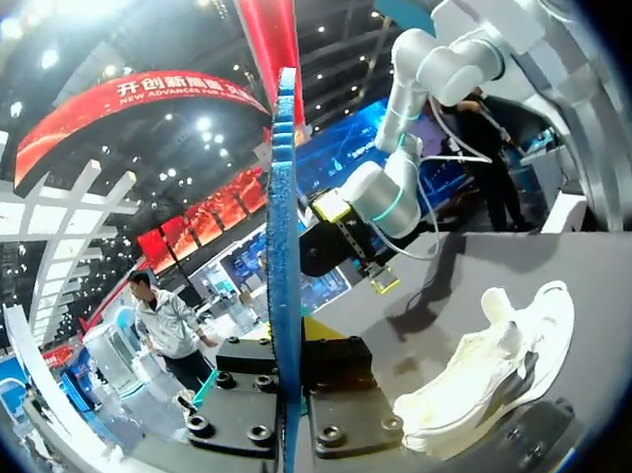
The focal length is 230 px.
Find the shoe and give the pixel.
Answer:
[483,365]

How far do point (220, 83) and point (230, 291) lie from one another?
5039 millimetres

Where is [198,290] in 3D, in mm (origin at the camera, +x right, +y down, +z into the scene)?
(-3219, 1504, 5480)

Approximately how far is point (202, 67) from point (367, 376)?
445.8 centimetres

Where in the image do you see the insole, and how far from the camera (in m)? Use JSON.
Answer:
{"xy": [282, 225], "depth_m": 0.065}

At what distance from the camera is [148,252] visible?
5.295 meters

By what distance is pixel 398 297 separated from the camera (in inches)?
25.30

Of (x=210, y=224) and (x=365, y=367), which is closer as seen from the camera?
(x=365, y=367)

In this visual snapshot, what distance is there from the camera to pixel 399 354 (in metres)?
0.403

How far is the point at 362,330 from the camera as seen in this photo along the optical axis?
0.603 m

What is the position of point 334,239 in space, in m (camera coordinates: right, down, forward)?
(0.025, 0.004, 0.305)

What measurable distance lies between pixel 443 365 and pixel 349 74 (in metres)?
6.425

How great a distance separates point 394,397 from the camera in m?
0.300

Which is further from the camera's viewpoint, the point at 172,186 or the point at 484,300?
the point at 172,186

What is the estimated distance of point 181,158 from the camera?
429.4 cm

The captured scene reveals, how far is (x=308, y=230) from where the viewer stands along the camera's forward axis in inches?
12.07

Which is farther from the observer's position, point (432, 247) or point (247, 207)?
point (247, 207)

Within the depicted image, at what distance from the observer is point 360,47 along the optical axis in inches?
156.26

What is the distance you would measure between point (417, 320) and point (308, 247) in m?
0.353
